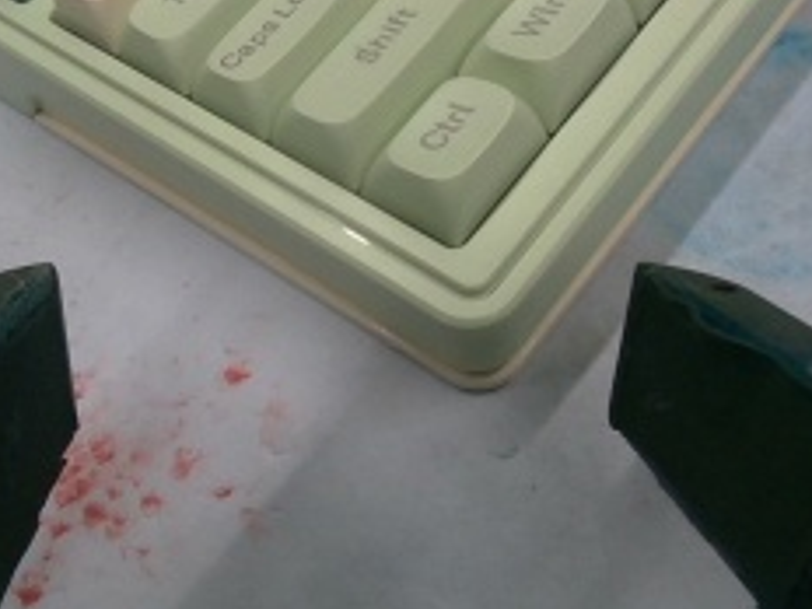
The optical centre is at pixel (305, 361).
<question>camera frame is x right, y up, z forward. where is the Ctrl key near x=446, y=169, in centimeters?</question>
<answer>(1.9, 2.6, 10.3)</answer>
